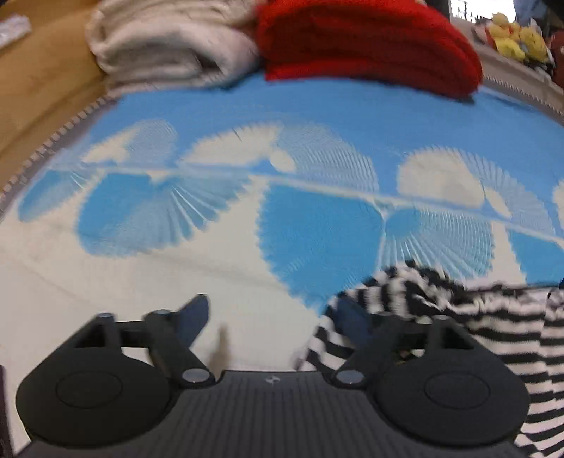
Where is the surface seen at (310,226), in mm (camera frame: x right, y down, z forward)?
(36, -11, 270)

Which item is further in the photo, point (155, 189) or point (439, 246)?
point (155, 189)

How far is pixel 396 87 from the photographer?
0.537 m

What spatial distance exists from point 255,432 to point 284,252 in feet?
0.695

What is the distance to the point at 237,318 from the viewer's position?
213mm

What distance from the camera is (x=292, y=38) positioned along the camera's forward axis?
50.0 cm

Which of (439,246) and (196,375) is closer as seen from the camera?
(196,375)

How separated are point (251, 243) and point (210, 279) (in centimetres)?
5.5

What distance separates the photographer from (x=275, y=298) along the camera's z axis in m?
0.222

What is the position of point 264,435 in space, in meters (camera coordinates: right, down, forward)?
(-0.002, 0.039, 0.041)

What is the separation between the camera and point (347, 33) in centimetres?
45.2

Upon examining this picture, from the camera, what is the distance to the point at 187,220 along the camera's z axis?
0.293m

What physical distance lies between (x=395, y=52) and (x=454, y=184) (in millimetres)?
400

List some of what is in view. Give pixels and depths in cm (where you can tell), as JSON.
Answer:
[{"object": "black-and-white striped garment", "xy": [475, 316]}, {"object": "blue-and-white bedspread", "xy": [282, 105], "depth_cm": 48.2}, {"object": "folded cream cloth", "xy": [169, 42], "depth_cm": 51.5}, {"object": "folded red knit", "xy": [366, 45], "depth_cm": 46.9}]

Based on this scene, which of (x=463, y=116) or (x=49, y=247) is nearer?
(x=49, y=247)

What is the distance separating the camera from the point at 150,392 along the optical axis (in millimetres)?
50

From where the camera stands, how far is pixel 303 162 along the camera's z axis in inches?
13.49

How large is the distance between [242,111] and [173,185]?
0.775 ft
